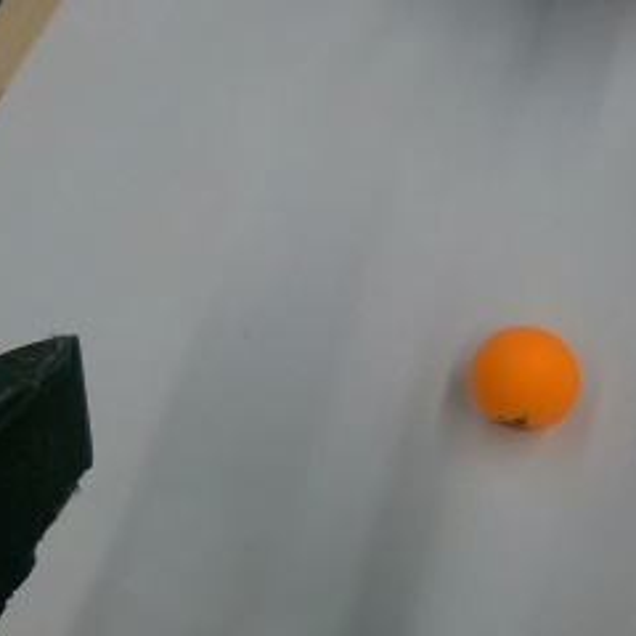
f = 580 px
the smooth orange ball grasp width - 4 cm
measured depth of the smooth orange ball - 21 cm
